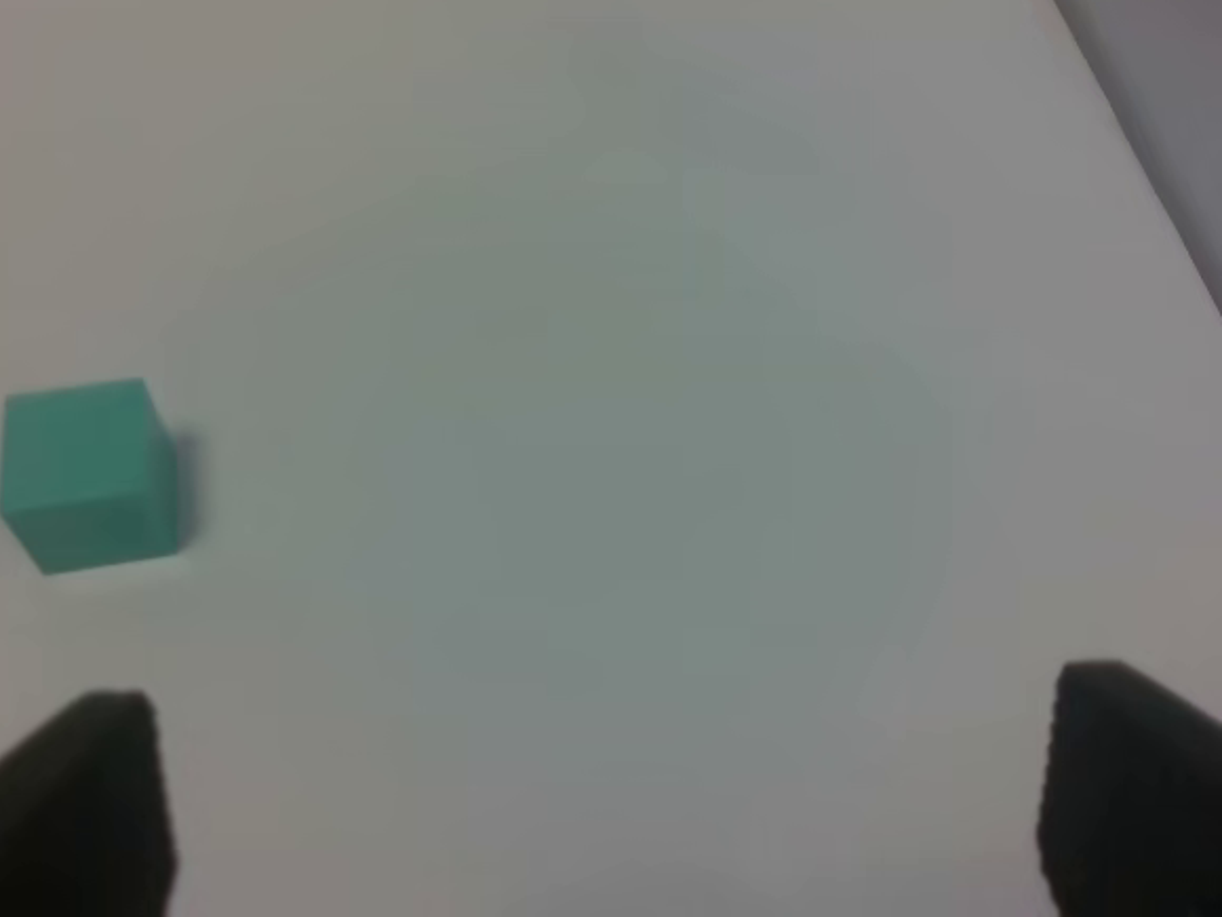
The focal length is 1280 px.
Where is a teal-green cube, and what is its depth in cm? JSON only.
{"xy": [87, 452], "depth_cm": 38.2}
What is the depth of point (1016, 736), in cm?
37.6
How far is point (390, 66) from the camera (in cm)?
54.7
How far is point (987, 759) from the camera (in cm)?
37.1
